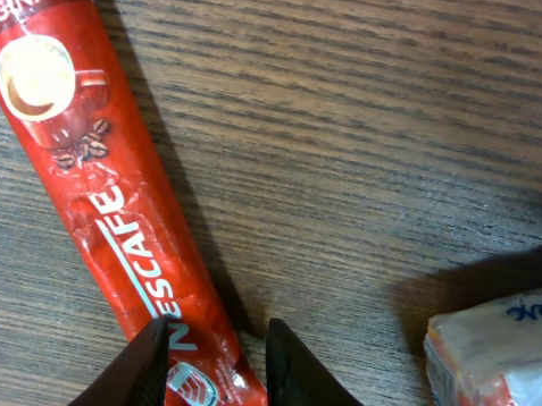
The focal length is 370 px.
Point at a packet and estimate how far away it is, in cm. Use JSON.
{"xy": [36, 39], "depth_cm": 7.4}
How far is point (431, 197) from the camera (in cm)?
8.9
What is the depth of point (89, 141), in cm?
8.0
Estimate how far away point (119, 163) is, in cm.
8.2
